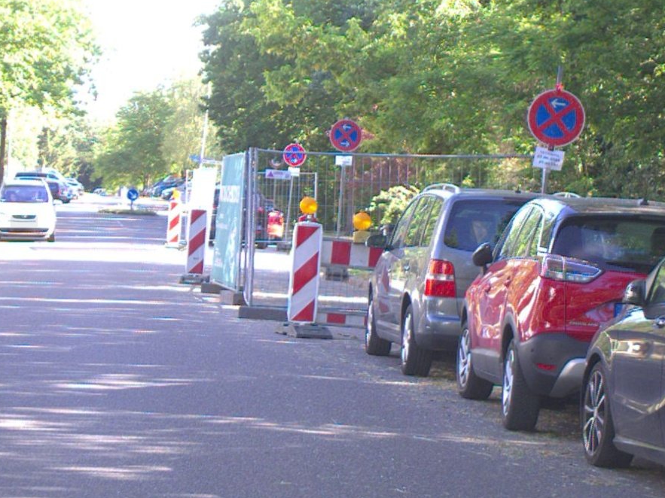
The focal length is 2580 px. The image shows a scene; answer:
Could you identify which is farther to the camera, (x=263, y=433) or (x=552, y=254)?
(x=552, y=254)

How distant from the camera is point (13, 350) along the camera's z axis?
22.6 metres

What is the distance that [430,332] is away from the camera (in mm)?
22198

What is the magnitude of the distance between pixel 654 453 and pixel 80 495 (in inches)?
143

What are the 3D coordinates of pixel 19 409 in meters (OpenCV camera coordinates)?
(-2.10, 1.07, 17.20)

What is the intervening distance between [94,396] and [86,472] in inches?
191

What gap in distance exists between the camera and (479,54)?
35347mm

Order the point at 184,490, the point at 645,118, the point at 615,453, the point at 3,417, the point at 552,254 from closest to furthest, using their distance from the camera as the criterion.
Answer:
the point at 184,490, the point at 615,453, the point at 3,417, the point at 552,254, the point at 645,118

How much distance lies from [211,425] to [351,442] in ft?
3.56

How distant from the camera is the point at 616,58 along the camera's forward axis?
27146 millimetres

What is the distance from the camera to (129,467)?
45.3ft

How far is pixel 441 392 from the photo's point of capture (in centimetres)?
2029

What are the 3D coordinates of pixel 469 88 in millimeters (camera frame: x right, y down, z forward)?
(1927, -2240, 36427)

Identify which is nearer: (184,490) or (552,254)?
(184,490)

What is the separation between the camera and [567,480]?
570 inches

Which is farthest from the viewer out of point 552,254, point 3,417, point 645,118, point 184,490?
point 645,118

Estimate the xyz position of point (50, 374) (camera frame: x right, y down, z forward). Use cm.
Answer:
(-220, 97, 2003)

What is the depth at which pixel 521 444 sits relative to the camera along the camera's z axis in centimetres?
1638

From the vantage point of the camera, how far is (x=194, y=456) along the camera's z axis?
14.6 meters

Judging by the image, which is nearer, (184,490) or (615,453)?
(184,490)

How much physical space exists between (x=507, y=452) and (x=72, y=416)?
2905mm

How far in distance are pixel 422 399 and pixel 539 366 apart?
257cm

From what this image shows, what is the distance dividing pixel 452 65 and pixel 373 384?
18303 mm
